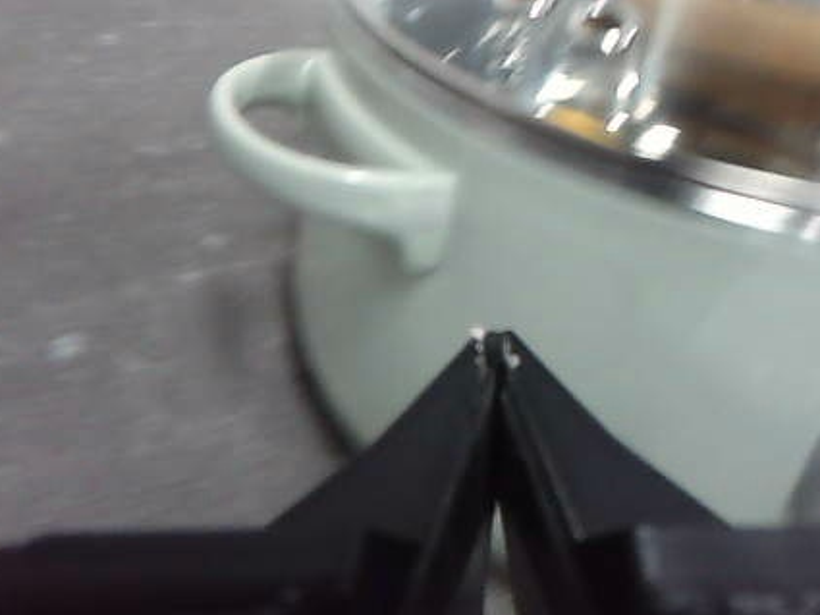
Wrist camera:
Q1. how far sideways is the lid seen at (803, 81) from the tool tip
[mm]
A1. Around 114 mm to the right.

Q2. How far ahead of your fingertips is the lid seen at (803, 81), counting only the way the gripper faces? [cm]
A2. 20.3 cm forward.

